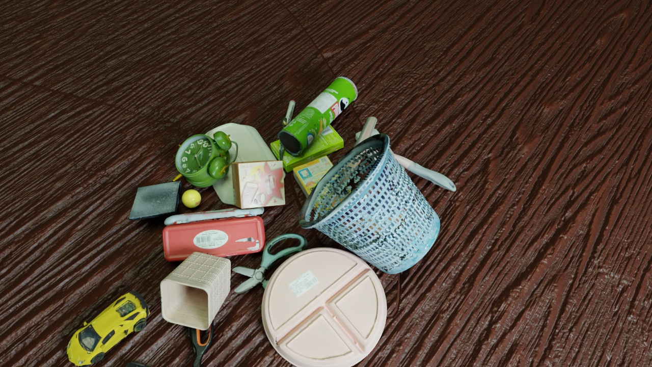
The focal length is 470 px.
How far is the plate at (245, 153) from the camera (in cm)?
109.2
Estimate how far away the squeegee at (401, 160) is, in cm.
103.8
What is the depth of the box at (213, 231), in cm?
96.7
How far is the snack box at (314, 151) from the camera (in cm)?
111.8
